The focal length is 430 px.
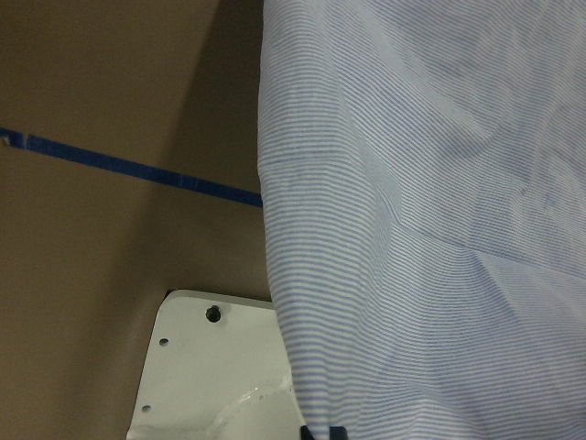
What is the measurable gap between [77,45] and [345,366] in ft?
0.823

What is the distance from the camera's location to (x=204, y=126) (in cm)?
30.1

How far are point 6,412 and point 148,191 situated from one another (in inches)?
7.92

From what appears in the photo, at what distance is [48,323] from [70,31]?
0.202 m

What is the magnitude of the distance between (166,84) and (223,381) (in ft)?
0.747

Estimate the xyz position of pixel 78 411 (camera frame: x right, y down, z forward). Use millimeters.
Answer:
(-168, 148, 332)

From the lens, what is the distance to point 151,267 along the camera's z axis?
0.318m

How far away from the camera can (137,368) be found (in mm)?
336

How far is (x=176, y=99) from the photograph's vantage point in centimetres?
29.2

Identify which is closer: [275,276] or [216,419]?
[275,276]

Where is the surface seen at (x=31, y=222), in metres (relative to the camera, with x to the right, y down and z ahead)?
(-0.178, 0.000, 0.289)

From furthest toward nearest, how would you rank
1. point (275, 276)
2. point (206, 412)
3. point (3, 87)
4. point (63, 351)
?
1. point (206, 412)
2. point (63, 351)
3. point (3, 87)
4. point (275, 276)

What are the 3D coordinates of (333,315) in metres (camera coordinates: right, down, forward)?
(0.017, 0.038, 0.175)

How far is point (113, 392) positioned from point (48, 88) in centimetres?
23.0

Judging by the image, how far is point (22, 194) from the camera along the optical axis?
0.927 ft

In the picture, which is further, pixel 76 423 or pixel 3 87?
pixel 76 423

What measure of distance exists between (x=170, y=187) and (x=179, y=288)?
3.09 inches

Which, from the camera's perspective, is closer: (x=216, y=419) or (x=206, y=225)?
(x=206, y=225)

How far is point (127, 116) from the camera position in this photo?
0.944 ft

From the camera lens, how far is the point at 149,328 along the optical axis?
0.329m

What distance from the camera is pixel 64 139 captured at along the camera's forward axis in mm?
282

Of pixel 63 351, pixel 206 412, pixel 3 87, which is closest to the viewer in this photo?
pixel 3 87

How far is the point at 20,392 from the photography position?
1.041 feet
